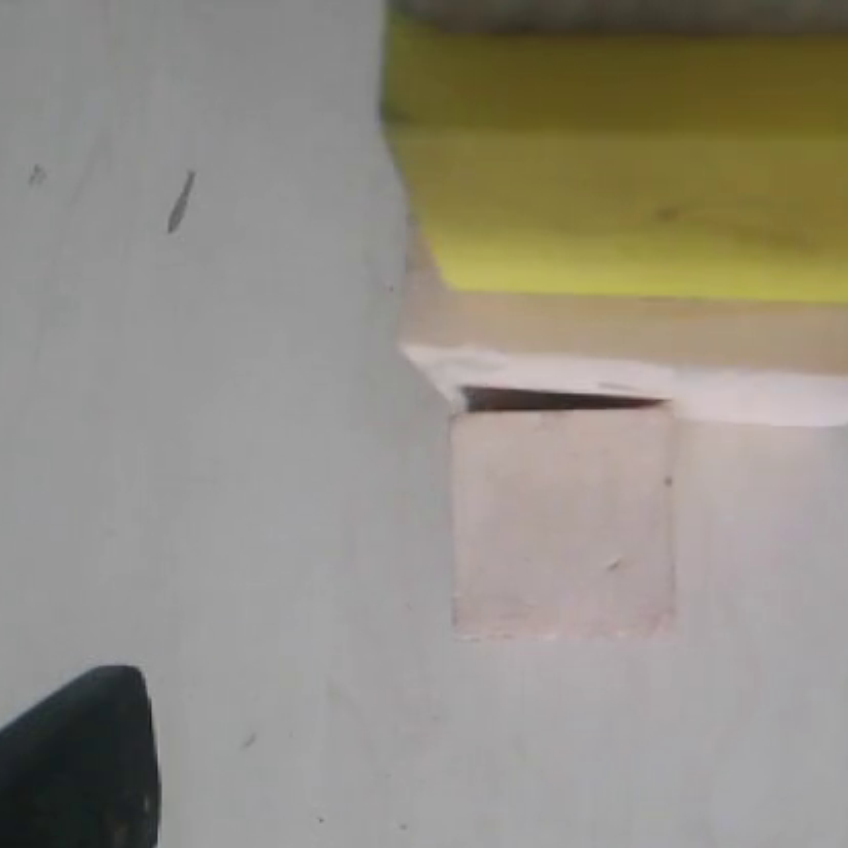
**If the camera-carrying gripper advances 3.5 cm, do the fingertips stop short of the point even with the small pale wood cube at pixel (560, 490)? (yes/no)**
yes

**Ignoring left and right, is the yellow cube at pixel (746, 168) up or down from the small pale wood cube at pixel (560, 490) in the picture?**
up

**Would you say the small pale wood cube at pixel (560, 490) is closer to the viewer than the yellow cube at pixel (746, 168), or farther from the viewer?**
farther

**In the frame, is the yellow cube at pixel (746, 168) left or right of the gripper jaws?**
right

